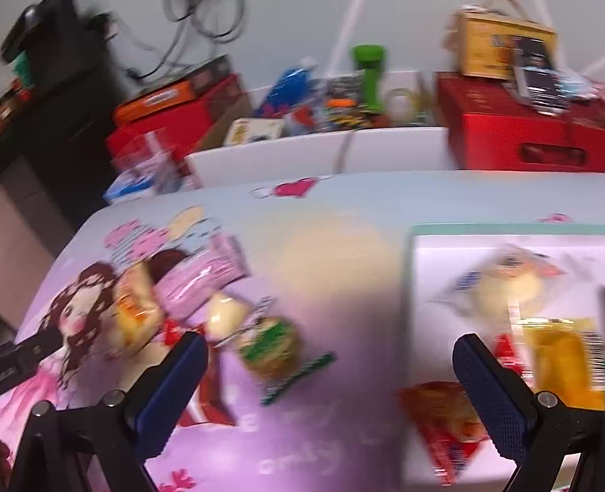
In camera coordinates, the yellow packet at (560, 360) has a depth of 13.7 centimetres.
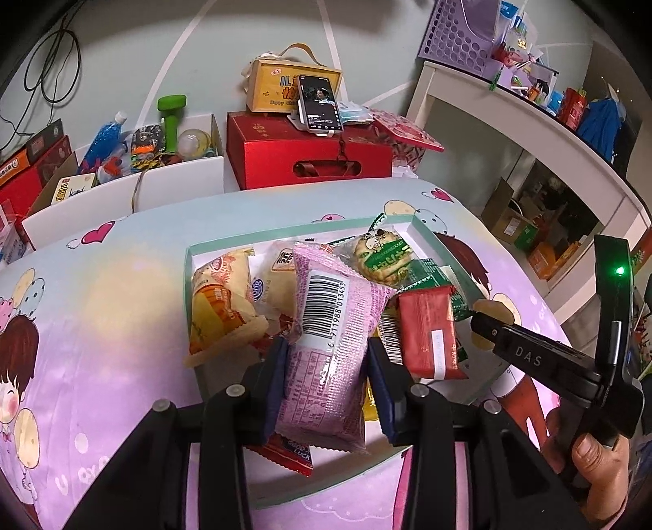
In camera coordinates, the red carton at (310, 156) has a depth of 42.7 centimetres.
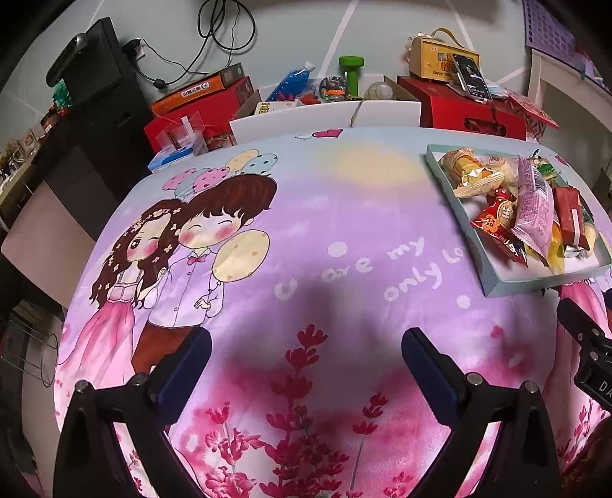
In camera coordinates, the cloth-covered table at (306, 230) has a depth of 24.9 centimetres.
